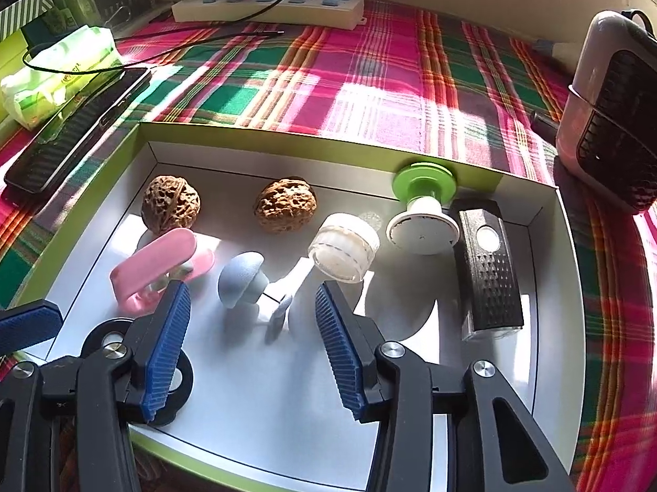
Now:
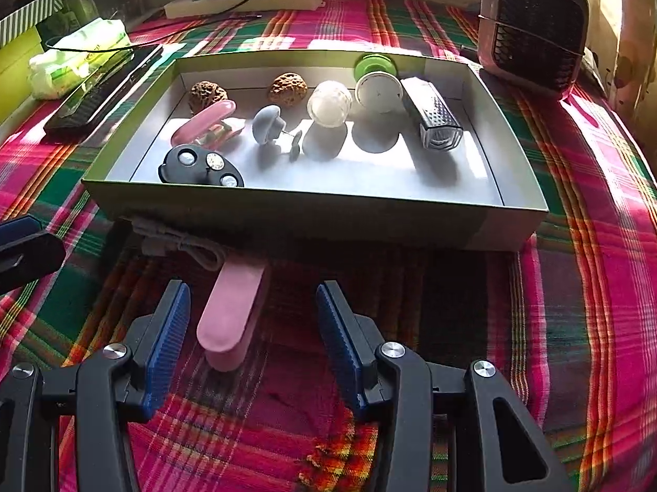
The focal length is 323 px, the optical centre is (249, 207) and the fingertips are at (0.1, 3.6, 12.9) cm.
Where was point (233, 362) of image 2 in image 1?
out of view
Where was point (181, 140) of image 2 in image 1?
[120, 289]
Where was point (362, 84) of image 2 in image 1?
[401, 220]
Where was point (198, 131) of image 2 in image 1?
[141, 282]
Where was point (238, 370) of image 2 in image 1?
out of view
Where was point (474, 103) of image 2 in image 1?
[549, 252]
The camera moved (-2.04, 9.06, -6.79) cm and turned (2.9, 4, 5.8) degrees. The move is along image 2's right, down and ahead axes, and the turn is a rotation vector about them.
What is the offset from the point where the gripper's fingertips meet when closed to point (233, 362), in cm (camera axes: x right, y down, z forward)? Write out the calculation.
Same point in image 1: out of view, so can't triangulate
Estimated depth ≈ 11.5 cm
Right of the camera ≈ -0.6 cm
Down from the camera ≈ 6.0 cm
From the fingertips = (right, down, depth) - fingertips = (-0.6, 6.0, 11.5) - (0.1, 3.6, 12.9) = (-0.7, 2.4, -1.4) cm
Between the fingers? no
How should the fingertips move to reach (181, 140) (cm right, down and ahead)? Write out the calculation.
Same point in image 1: (120, 289)
Lens distortion: small
Corrected for the turn = (120, 289) rotated by (-2.9, -4, -5.8) degrees = (101, 324)
Shift in y = 324 - 140 = 184 px
Pixels from centre = 324 - 207 = 117 px
Depth = (focal length * move down - pixels from centre * move ahead) / shift = (323 * 9.06 - 117 * (-6.79)) / 184 = (2926.38 - (-794.43)) / 184 = 3720.81 / 184 = 20.2 cm
Right of the camera ≈ -4.4 cm
Down from the camera ≈ -4.3 cm
From the fingertips = (right, down, depth) - fingertips = (-4.4, -4.3, 20.2) - (0.1, 3.6, 12.9) = (-4.5, -7.9, 7.3) cm
Between the fingers? no
